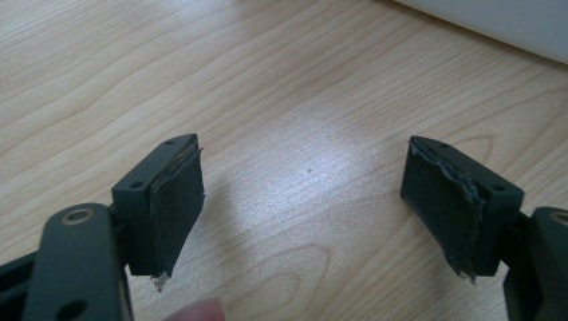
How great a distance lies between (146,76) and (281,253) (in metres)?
0.10

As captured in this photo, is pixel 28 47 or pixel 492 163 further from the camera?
pixel 28 47

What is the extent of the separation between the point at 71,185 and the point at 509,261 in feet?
0.48

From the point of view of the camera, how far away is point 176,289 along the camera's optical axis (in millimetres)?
100

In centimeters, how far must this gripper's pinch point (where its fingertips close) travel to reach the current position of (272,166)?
1.3

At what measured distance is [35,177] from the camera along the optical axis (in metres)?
0.12

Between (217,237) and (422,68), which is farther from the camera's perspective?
(422,68)

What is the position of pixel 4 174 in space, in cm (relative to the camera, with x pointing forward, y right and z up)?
(12.3, -11.9, -0.6)

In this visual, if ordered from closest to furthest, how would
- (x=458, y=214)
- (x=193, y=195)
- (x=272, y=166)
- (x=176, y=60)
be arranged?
(x=458, y=214) → (x=193, y=195) → (x=272, y=166) → (x=176, y=60)

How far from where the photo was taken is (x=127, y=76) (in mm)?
137

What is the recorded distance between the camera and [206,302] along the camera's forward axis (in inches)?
3.85

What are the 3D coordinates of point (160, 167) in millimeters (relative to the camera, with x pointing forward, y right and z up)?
(74, -32, -2)

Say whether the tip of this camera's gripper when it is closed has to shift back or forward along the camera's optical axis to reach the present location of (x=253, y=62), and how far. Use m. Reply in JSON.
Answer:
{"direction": "forward", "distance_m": 0.027}

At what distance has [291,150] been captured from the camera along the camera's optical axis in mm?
117

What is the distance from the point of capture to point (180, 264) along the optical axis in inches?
4.06

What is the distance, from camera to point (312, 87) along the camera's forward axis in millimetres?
127

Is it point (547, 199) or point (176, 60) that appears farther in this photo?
point (176, 60)

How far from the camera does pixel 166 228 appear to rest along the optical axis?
7.4 cm

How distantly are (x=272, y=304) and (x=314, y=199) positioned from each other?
38 mm

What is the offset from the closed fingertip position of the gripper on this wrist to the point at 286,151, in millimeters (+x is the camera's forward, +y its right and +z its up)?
(9, -4, -1)

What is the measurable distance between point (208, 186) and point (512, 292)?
9.6 centimetres

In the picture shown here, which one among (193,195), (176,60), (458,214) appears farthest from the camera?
(176,60)

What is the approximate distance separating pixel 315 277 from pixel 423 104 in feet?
0.27

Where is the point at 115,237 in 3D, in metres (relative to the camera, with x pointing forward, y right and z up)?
(0.063, -0.036, -0.017)

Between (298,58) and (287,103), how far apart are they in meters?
0.03

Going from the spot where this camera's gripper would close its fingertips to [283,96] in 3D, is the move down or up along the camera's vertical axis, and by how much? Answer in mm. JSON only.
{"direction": "up", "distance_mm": 23}

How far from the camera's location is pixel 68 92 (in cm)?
13.7
